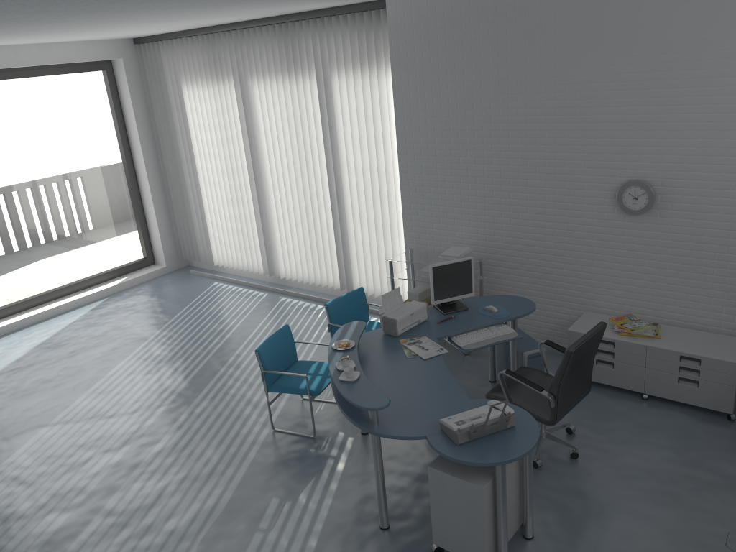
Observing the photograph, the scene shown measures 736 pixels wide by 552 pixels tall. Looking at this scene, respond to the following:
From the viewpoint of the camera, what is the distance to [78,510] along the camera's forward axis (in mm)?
4374

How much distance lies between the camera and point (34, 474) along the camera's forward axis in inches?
190

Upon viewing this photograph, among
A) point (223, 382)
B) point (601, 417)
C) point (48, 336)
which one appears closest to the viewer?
point (601, 417)

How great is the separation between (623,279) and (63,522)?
15.0 feet

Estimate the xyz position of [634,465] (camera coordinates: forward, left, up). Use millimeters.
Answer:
(4276, -1786, -1270)

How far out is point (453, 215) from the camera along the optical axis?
610cm

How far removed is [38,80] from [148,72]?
4.32 ft

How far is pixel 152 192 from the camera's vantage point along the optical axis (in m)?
8.89

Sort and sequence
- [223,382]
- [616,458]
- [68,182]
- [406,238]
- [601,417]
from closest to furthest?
[616,458] → [601,417] → [223,382] → [406,238] → [68,182]

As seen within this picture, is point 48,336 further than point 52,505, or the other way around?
point 48,336

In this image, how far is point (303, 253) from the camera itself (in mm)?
7718

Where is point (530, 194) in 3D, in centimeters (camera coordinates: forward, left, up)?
(554, -141, 71)

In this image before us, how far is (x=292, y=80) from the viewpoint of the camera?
692 cm

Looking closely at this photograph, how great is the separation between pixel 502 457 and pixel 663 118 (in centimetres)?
294

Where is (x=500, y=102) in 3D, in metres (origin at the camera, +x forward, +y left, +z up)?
(5.44, -1.13, 1.48)

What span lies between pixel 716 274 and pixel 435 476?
9.34 feet

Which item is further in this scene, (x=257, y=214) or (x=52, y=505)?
(x=257, y=214)

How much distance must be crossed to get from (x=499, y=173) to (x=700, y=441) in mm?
2660

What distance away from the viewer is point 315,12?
6.39 m

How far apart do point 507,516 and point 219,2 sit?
3948mm

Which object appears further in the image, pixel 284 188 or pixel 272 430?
pixel 284 188

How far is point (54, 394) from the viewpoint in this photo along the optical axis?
237 inches

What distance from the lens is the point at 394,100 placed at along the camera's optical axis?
6.09m
